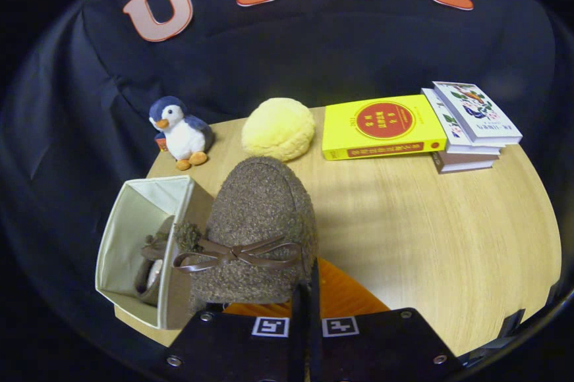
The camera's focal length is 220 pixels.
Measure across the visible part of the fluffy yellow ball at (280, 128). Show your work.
Real size: about 14.9 cm
Endpoints: (245, 121), (313, 135)
Size in pixels = sqrt((313 - 245)^2 + (135 - 121)^2) = 69 px
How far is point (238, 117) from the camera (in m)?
0.760
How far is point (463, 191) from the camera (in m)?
0.352
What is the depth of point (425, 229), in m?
0.329
